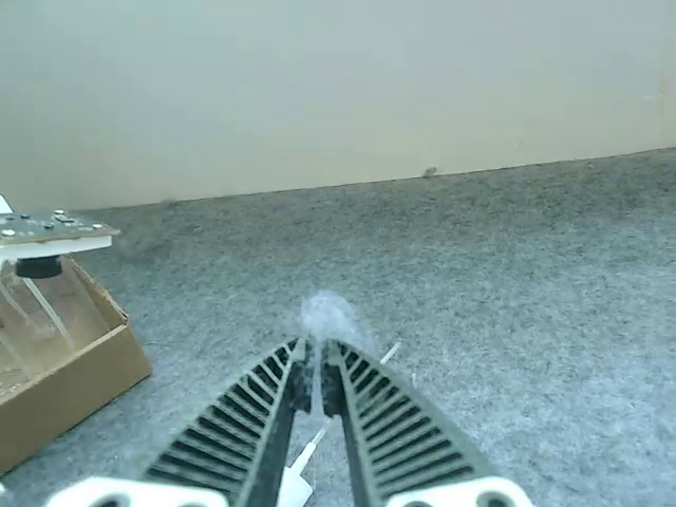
Could you figure out which of the box at (69, 382) and the surface at (220, 126) is farther away? Answer in JSON. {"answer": "surface at (220, 126)"}
Depth to the surface at (186, 281), please. Give it in inches. No need to be exact. Answer in JSON. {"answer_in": 15}
Of the surface at (95, 100) and the surface at (43, 342), which has the smaller depth? Answer in JSON. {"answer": "surface at (43, 342)"}
